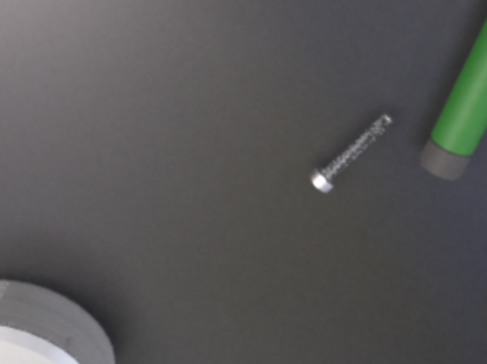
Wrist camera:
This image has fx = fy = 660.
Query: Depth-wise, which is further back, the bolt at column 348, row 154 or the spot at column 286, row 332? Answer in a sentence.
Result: Between the bolt at column 348, row 154 and the spot at column 286, row 332, the greater distance from the camera belongs to the spot at column 286, row 332.
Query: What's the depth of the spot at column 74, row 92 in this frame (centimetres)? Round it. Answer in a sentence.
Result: From the lens, the spot at column 74, row 92 is about 24 centimetres away.
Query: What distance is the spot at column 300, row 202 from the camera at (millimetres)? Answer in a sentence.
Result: The spot at column 300, row 202 is at a depth of 259 millimetres.
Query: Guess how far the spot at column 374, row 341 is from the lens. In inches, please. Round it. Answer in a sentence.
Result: Measured from the camera, the spot at column 374, row 341 is 12 inches away.
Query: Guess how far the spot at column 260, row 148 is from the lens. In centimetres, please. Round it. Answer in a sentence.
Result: From the lens, the spot at column 260, row 148 is about 25 centimetres away.
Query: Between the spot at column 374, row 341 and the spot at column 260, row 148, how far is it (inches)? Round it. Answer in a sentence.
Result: Taking depth into account, the spot at column 260, row 148 and the spot at column 374, row 341 are 4 inches apart.
